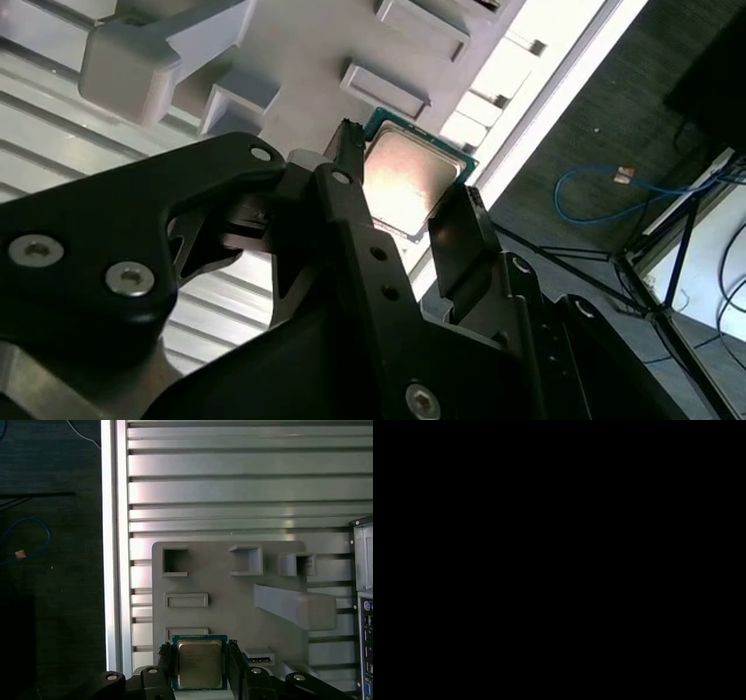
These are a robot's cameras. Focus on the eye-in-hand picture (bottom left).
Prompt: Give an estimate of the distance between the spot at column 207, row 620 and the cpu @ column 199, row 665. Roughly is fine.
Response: 7 in

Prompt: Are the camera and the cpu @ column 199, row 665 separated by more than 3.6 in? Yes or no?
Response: Yes

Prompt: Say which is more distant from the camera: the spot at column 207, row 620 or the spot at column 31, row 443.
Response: The spot at column 31, row 443

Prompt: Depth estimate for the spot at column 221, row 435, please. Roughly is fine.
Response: 13 in

